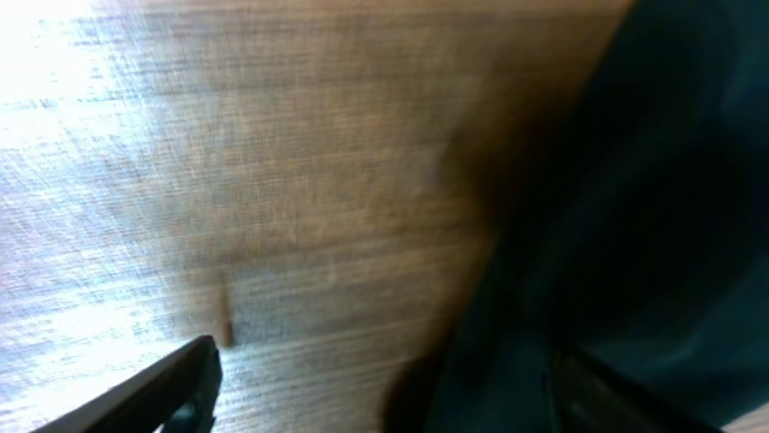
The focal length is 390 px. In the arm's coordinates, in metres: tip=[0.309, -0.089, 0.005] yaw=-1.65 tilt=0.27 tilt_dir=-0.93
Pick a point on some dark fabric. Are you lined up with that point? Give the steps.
Dark fabric: at (629, 271)
Spot straight below the gripper: (368, 314)
Gap right in the image: about 0.088 m
Gap up in the image: about 0.007 m
Image right, in the arm's axes = (cos(yaw), sin(yaw)) = (cos(-1.65), sin(-1.65)) = (-0.079, -0.997)
Image up, in the arm's axes = (-sin(yaw), cos(yaw)) = (0.997, -0.079)
Move = gap right * image right + gap up * image up = 0.088 * (-0.079, -0.997) + 0.007 * (0.997, -0.079) = (0.000, -0.088) m
Target = tip + move = (0.309, -0.089) + (0.000, -0.088) = (0.309, -0.177) m
Length of the move = sqrt(0.000^2 + (-0.088)^2) = 0.088 m
Lined up (within 0.02 m)? 0.088 >= 0.02, so no
